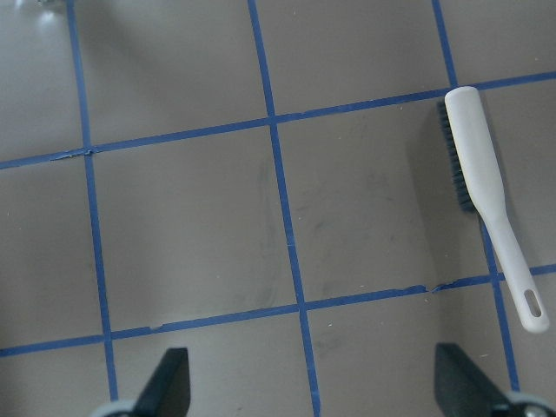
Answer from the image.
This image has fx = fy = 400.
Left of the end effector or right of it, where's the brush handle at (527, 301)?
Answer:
right
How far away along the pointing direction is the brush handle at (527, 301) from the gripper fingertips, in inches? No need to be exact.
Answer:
10 in
